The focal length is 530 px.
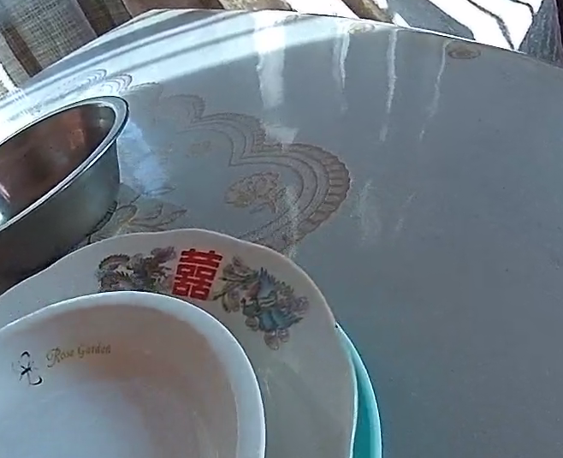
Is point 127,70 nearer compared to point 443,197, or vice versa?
point 443,197

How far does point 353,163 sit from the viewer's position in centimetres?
29.7

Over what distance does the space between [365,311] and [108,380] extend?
105mm

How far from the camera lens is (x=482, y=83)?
341 millimetres

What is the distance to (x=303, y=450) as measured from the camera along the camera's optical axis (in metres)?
0.128

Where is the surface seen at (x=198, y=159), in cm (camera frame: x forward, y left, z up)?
(35.2, 5.4, 4.8)

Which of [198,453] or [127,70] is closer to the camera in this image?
[198,453]

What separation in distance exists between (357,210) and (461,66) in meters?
0.188

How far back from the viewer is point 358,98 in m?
0.362

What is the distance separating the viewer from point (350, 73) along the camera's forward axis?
400 mm

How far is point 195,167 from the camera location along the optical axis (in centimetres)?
34.5

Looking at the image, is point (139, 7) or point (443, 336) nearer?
point (443, 336)

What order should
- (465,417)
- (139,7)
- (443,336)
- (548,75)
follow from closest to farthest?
(465,417) → (443,336) → (548,75) → (139,7)

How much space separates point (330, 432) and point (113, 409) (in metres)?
0.074

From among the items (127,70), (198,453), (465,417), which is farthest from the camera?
(127,70)

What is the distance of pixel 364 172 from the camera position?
0.941ft

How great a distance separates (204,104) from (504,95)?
23.3 centimetres

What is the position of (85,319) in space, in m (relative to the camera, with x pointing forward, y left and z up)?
(0.171, 0.067, -0.030)

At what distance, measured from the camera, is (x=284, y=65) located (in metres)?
0.447

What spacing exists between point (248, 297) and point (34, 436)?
91 millimetres

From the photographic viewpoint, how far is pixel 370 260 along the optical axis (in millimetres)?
232

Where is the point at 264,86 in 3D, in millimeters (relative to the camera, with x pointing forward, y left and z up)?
(419, 10, 117)

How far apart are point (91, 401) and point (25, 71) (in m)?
1.087
